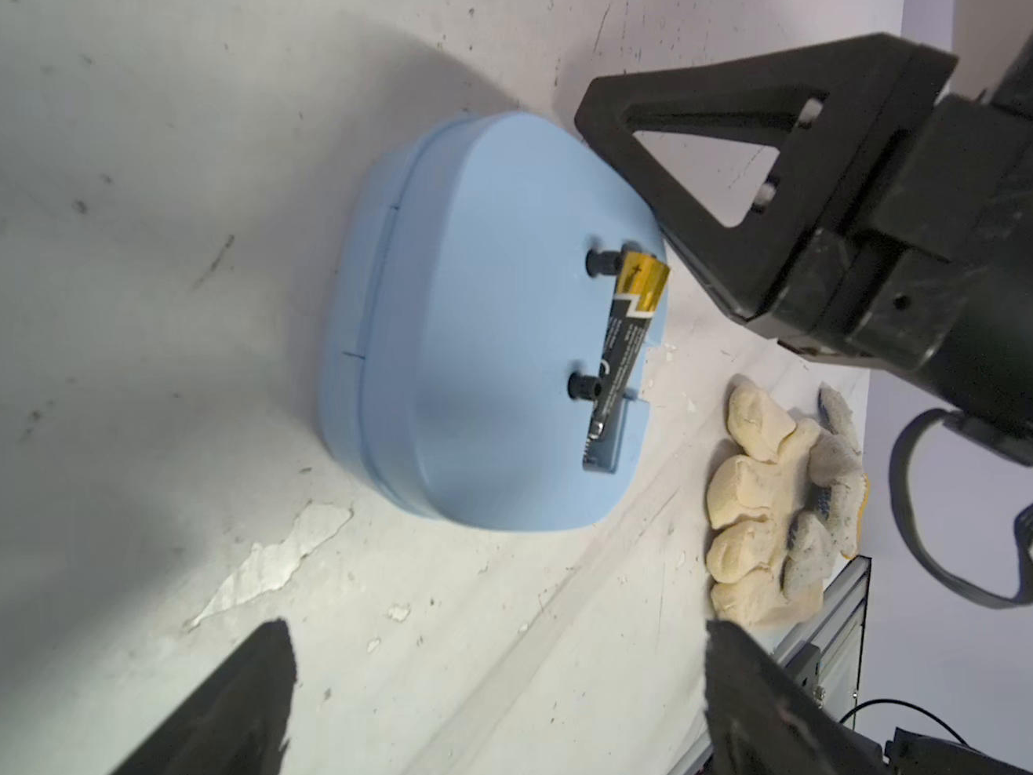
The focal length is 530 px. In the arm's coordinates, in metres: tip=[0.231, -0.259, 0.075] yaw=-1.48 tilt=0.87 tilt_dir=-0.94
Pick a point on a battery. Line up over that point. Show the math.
Battery: pixel (625, 346)
Going straight down, the gripper lands at: (345, 554)
Gap right in the image ≈ 0.057 m
Gap up in the image ≈ 0.049 m
Image right, in the arm's axes = (cos(yaw), sin(yaw)) = (cos(-1.48), sin(-1.48)) = (0.091, -0.996)
Image up, in the arm's axes = (-sin(yaw), cos(yaw)) = (0.996, 0.091)
Move = gap right × image right + gap up × image up = 0.057 × (0.091, -0.996) + 0.049 × (0.996, 0.091) = (0.054, -0.052) m
Goal = tip + move = (0.231, -0.259) + (0.054, -0.052) = (0.285, -0.311) m
Distance to move = √(0.054² + (-0.052)²) = 0.075 m
Lined up before the move (within 0.02 m)? 0.075 ≥ 0.02, so no
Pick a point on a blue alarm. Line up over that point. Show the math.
Blue alarm: pixel (481, 329)
Going straight down, the gripper lands at: (345, 554)
Gap right in the image ≈ 0.010 m
Gap up in the image ≈ 0.054 m
Image right, in the arm's axes = (cos(yaw), sin(yaw)) = (cos(-1.48), sin(-1.48)) = (0.091, -0.996)
Image up, in the arm's axes = (-sin(yaw), cos(yaw)) = (0.996, 0.091)
Move = gap right × image right + gap up × image up = 0.010 × (0.091, -0.996) + 0.054 × (0.996, 0.091) = (0.055, -0.005) m
Goal = tip + move = (0.231, -0.259) + (0.055, -0.005) = (0.286, -0.264) m
Distance to move = √(0.055² + (-0.005)²) = 0.055 m
Lined up before the move (within 0.02 m)? 0.055 ≥ 0.02, so no
